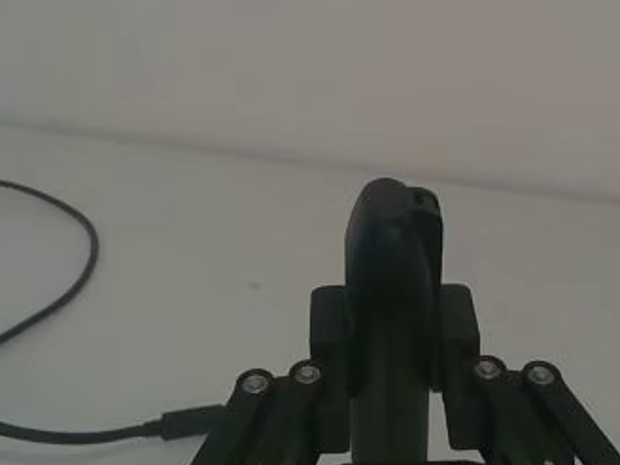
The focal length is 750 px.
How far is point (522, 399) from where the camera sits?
5.71 inches

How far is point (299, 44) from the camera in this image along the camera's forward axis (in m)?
0.54

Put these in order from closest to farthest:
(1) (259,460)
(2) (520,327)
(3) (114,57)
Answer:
(1) (259,460) < (2) (520,327) < (3) (114,57)

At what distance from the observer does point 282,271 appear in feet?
1.49

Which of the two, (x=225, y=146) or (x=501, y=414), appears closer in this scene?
(x=501, y=414)

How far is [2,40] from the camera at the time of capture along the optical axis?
23.15 inches

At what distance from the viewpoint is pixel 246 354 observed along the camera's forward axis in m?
0.40

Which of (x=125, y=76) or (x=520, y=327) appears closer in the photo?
(x=520, y=327)

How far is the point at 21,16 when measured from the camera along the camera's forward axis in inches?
22.58

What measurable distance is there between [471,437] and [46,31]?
0.53 meters

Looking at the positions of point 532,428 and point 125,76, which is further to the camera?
point 125,76

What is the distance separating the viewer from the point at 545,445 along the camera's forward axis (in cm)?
13.4

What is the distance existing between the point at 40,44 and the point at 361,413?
1.689 feet

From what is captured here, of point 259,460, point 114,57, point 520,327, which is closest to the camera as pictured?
point 259,460

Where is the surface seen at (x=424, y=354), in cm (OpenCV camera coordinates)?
(2.4, 2.5, 15.6)

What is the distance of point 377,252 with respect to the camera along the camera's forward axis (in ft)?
0.50

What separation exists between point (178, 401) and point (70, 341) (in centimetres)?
7.7

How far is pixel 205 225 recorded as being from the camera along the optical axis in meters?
0.49

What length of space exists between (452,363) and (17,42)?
1.751 ft

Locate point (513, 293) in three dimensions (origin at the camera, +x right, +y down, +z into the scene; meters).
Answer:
(0.115, 0.034, 0.419)

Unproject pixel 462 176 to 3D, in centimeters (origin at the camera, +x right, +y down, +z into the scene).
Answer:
(11.7, -4.3, 56.4)

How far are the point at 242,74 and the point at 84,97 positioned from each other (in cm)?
13.7

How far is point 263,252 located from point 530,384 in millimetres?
332
